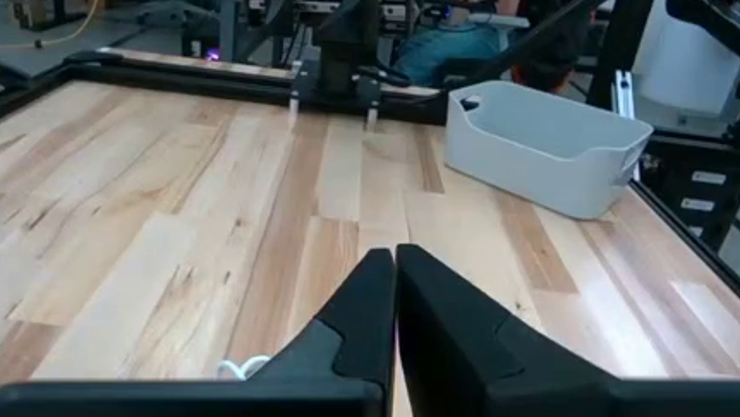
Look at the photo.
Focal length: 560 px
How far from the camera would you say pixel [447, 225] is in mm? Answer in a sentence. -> I'd estimate 519 millimeters.
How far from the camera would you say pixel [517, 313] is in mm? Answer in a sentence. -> I'd estimate 417 millimeters.
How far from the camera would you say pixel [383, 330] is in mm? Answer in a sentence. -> I'd estimate 71 millimeters.
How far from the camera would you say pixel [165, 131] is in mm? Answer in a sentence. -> I'd estimate 621 millimeters.
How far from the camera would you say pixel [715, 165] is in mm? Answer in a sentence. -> I'd estimate 790 millimeters.
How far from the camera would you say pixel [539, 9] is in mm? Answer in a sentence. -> I'd estimate 2316 millimeters.
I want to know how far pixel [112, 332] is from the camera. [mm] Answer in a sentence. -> Its depth is about 336 millimeters.
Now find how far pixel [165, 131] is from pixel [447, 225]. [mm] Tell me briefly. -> Just about 338 millimeters.
